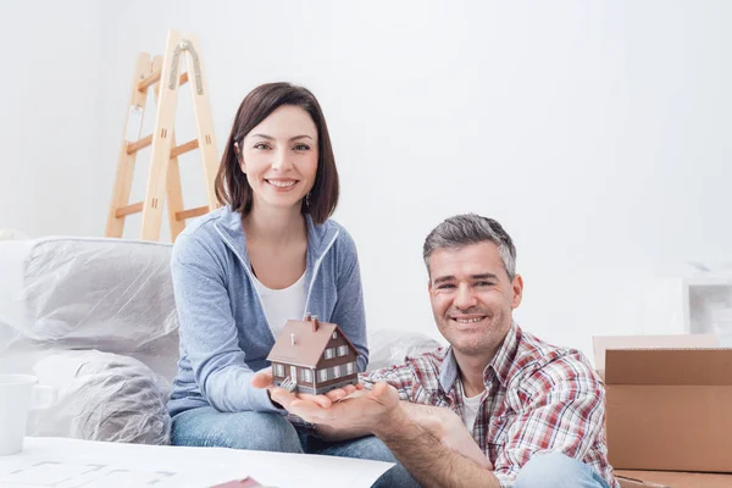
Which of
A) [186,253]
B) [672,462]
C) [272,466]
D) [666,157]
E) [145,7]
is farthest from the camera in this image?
[145,7]

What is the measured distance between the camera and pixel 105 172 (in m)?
2.86

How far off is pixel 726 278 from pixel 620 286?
31 cm

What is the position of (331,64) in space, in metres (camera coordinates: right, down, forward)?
(-0.13, -0.67, 2.51)

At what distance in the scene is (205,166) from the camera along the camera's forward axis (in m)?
2.12

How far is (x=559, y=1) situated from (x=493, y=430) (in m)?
1.60

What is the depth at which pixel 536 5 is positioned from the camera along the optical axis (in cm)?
223

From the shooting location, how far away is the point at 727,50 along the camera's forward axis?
2.04 metres

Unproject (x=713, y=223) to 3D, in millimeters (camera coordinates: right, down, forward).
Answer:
(1057, -61, 2043)

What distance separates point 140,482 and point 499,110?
1.84 metres

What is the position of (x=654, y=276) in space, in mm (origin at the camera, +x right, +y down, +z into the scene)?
(900, 101, 2092)

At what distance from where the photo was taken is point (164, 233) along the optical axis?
277 centimetres

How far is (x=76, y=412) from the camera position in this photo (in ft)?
3.72

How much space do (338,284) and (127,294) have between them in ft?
1.72

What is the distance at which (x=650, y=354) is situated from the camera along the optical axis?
132 cm

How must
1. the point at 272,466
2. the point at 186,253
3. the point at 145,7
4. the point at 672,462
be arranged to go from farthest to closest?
1. the point at 145,7
2. the point at 672,462
3. the point at 186,253
4. the point at 272,466

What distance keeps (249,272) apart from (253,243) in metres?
0.08

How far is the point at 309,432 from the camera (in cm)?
112

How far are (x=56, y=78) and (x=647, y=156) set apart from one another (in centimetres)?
217

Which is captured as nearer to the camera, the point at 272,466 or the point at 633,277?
the point at 272,466

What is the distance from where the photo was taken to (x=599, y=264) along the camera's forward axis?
7.06ft

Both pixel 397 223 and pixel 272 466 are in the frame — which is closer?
pixel 272 466

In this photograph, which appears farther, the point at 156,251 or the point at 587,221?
the point at 587,221
